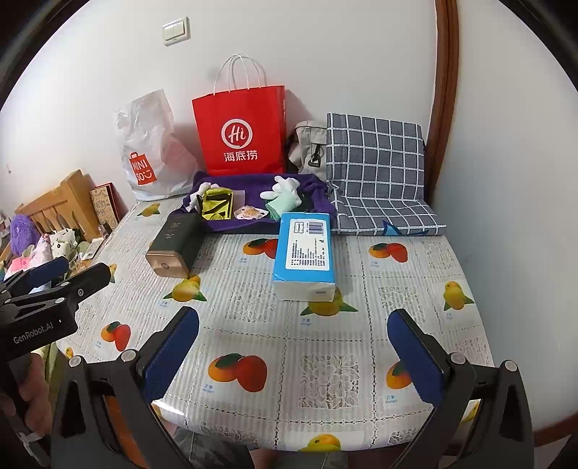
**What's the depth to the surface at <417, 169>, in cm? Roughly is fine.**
around 50 cm

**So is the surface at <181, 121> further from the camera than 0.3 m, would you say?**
yes

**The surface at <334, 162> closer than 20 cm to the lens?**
no

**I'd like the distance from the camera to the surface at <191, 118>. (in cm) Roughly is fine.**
around 58 cm

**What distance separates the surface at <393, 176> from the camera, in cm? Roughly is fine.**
around 51 cm

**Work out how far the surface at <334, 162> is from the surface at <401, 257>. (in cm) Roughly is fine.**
around 26 cm

